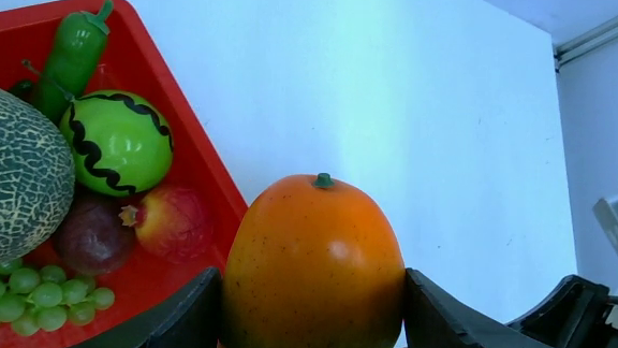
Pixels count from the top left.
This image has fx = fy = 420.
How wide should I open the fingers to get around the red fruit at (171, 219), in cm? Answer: roughly 6 cm
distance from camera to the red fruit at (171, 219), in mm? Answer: It's about 325 mm away.
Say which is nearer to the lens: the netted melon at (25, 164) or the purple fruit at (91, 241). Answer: It's the netted melon.
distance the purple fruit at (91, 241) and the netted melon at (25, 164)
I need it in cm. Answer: It comes to 8 cm.
